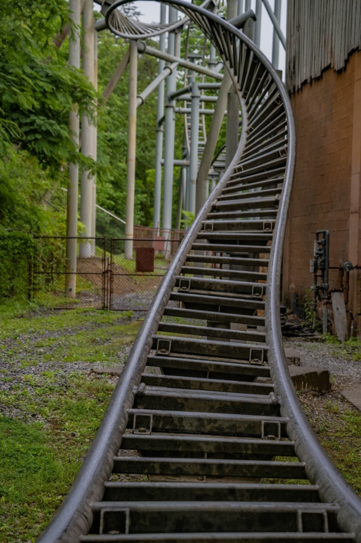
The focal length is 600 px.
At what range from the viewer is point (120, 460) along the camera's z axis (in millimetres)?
2966

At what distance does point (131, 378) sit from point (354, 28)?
24.6 feet

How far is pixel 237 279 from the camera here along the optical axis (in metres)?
9.03

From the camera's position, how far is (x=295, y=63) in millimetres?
11969

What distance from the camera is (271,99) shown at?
958 centimetres

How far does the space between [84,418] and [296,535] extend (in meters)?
2.97

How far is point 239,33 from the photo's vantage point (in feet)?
32.4

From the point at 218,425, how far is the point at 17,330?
6.40 m

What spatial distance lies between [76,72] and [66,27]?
402cm

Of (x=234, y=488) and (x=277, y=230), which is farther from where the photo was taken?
(x=277, y=230)

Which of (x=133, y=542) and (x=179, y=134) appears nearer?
(x=133, y=542)

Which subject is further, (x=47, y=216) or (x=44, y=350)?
(x=47, y=216)

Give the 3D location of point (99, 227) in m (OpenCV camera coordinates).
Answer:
(-4.56, -2.46, 34.18)

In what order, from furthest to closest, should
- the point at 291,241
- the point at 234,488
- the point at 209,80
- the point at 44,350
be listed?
the point at 209,80 → the point at 291,241 → the point at 44,350 → the point at 234,488

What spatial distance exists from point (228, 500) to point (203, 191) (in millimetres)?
11160

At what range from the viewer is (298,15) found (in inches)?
466

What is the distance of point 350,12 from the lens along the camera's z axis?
9319 millimetres

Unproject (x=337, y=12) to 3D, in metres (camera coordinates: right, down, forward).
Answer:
(2.57, -4.25, 9.87)

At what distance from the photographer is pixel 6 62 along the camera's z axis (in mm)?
10956

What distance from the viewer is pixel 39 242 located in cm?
1304

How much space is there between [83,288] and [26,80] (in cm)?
649

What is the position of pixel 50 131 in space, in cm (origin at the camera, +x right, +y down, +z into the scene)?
(-261, -280, 1211)

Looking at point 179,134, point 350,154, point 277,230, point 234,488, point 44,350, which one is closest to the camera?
point 234,488
